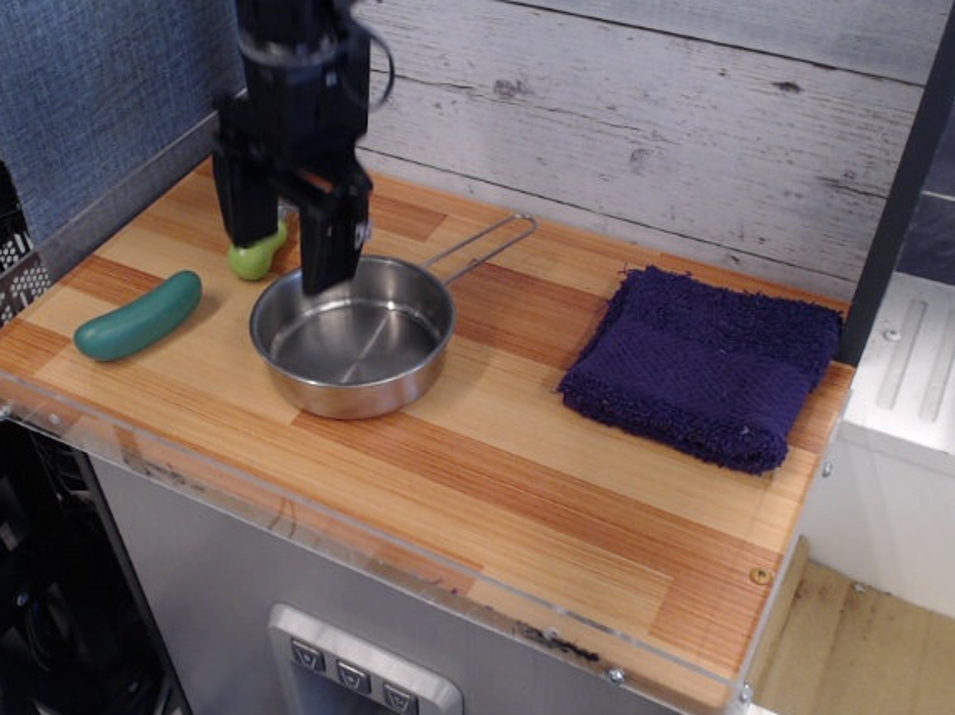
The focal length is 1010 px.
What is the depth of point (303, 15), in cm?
39.5
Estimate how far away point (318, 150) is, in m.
0.43
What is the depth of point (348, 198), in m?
0.43
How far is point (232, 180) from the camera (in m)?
0.47
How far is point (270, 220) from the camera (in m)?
0.50
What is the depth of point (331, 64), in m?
0.42
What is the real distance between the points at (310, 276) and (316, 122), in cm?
6.7
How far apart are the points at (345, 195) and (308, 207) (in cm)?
1.6
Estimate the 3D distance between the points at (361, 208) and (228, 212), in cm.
8.4
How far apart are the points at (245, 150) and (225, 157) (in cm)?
1.1
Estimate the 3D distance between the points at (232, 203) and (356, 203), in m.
0.08
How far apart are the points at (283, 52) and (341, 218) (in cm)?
7.1
